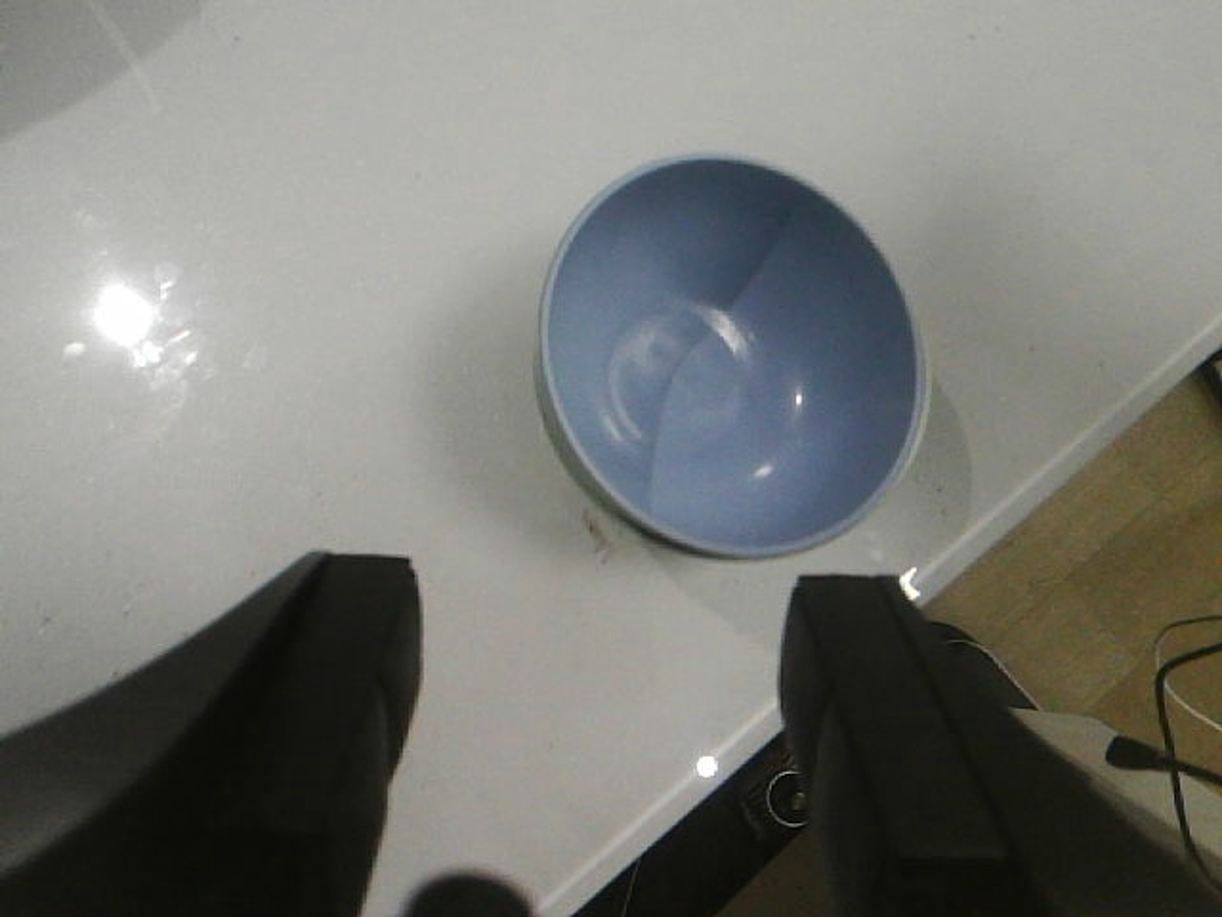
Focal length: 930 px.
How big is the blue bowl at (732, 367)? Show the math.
True span ≈ 13.3 cm
Opposite edges: (563, 242), (895, 477)
Span in the image = sqrt((895 - 563)^2 + (477 - 242)^2) = 407 px
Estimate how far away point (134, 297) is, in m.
0.369
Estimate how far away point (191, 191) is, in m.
0.381
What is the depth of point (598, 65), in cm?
40.7
